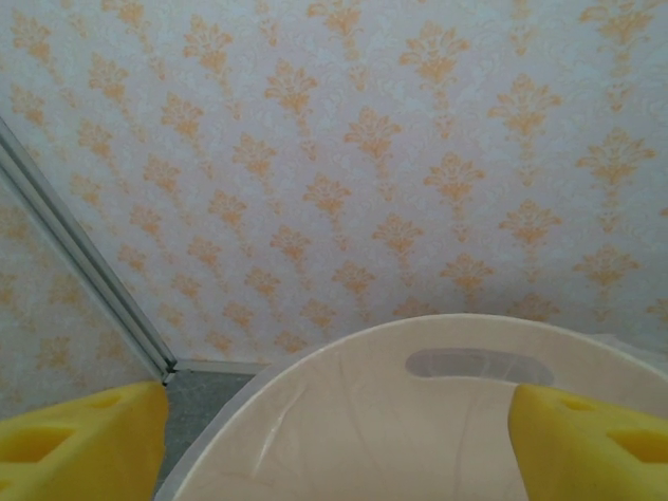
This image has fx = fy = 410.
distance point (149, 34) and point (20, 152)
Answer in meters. Going straight from point (149, 34) to point (20, 152) covers 0.296 m.
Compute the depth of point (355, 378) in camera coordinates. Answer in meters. The distance from the camera to point (355, 378) comes out to 0.274 m.
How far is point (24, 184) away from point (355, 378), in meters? Point (24, 184) and point (355, 378) are 0.570 m apart.
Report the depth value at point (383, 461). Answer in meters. Relative to the camera, point (383, 461) sits at a depth of 0.309 m.
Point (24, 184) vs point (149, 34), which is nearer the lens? For point (24, 184) versus point (149, 34), closer to the camera is point (149, 34).
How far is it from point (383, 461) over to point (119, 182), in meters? A string stretched from point (383, 461) to point (119, 182) would measure 0.485 m.
